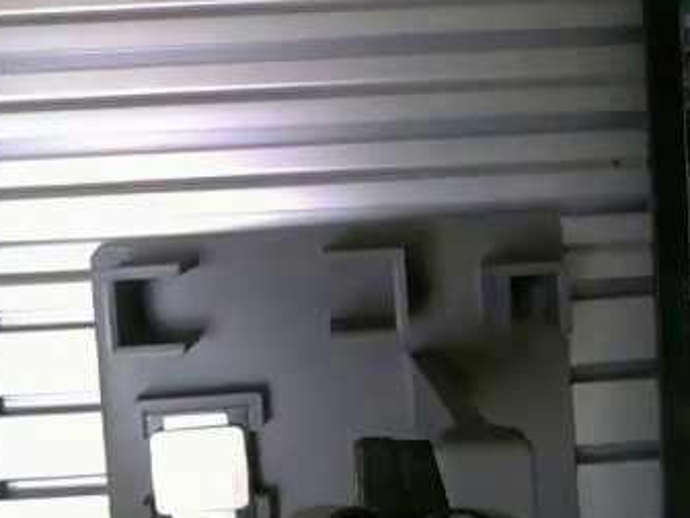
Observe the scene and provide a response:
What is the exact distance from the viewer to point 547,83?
380 millimetres

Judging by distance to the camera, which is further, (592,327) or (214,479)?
(592,327)

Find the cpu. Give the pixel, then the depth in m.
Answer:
(198,469), 0.364 m

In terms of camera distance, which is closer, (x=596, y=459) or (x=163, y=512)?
(x=163, y=512)

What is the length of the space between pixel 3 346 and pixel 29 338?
0.013m

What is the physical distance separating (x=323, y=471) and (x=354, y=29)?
206 mm

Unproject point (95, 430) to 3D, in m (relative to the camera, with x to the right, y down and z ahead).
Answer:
(-0.117, 0.080, 0.383)

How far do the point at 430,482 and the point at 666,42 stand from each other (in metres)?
0.284

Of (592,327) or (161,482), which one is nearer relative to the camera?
(161,482)

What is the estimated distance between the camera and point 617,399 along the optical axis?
39.2 cm

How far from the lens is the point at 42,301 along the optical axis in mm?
378

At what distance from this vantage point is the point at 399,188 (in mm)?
381

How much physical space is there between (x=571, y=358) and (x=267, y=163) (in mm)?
171

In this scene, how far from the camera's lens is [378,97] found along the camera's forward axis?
1.238ft

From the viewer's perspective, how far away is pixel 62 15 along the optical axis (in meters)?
0.369

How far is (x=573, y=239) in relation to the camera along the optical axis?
1.265 feet

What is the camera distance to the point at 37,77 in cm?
37.1

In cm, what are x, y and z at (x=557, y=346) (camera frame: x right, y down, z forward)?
(9.9, 4.1, 38.4)
